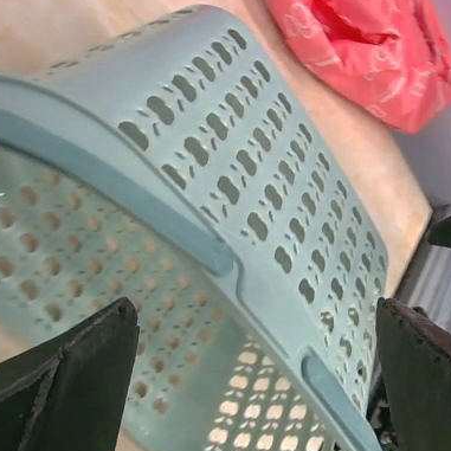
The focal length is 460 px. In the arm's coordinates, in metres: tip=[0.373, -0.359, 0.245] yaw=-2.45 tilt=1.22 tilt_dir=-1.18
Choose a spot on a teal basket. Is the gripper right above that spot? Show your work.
Teal basket: pixel (168, 224)
Where the gripper would land: (61, 339)
Offset right in the picture ≈ -0.027 m, ignoring height (the point only appears right of the landing spot because of the viewpoint)
Offset up in the picture ≈ 0.027 m
Picture right, in the arm's axes = (cos(yaw), sin(yaw)) = (cos(-2.45), sin(-2.45)) = (-0.770, -0.638)
Picture up, in the arm's axes = (-sin(yaw), cos(yaw)) = (0.638, -0.770)
Move = offset right × picture right + offset up × picture up = -0.027 × (-0.770, -0.638) + 0.027 × (0.638, -0.770) = (0.038, -0.004) m
Target = tip + move = (0.373, -0.359) + (0.038, -0.004) = (0.411, -0.363) m
Length of the move = √(0.038² + (-0.004)²) = 0.038 m
Lined up (within 0.02 m)? 0.038 ≥ 0.02, so no
